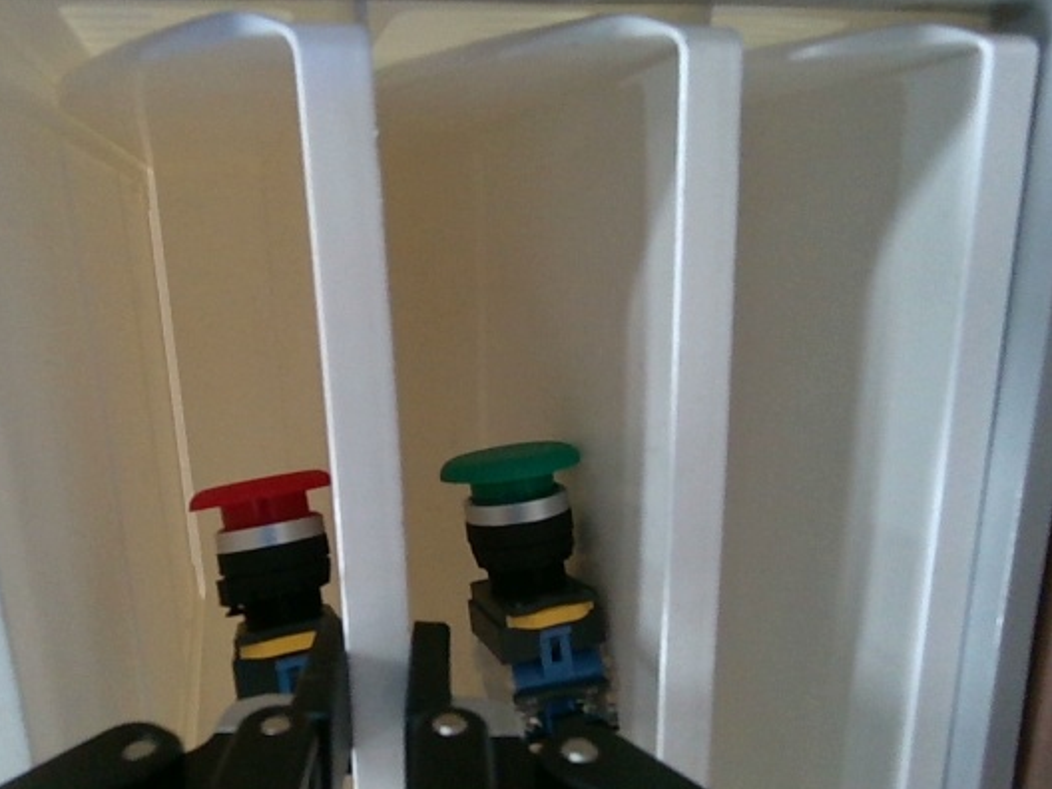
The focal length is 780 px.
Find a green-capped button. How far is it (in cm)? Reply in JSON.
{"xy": [511, 473], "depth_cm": 20.4}
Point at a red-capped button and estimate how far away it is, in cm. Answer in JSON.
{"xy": [275, 499], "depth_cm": 20.3}
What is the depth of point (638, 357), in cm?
16.5
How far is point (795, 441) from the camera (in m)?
0.214
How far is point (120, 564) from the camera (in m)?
0.221
